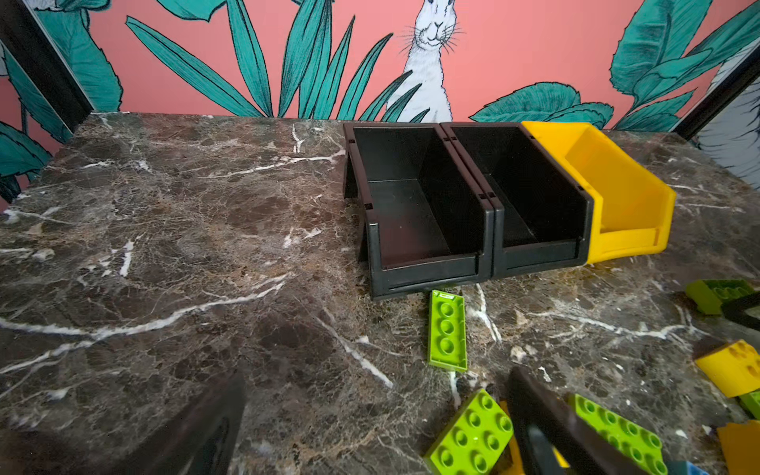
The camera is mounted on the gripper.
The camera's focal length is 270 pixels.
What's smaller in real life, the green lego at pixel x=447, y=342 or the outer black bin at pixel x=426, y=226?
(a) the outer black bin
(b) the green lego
(b)

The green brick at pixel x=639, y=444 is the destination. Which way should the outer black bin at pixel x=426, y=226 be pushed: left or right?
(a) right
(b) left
(a)

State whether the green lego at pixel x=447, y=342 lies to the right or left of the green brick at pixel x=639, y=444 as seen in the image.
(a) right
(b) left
(b)

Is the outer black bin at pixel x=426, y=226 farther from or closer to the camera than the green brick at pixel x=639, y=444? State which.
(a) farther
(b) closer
(a)

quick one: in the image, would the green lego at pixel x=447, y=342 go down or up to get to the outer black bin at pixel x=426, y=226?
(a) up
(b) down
(a)

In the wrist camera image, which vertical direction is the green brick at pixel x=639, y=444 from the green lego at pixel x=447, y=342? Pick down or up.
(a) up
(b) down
(b)

